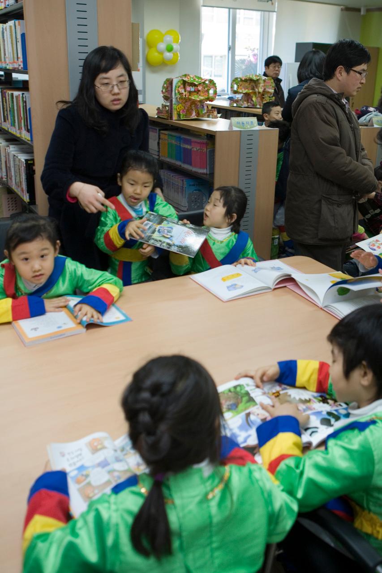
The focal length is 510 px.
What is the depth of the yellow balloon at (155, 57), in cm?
830.5
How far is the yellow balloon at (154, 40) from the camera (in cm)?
816.4
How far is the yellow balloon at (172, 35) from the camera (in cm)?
826.6
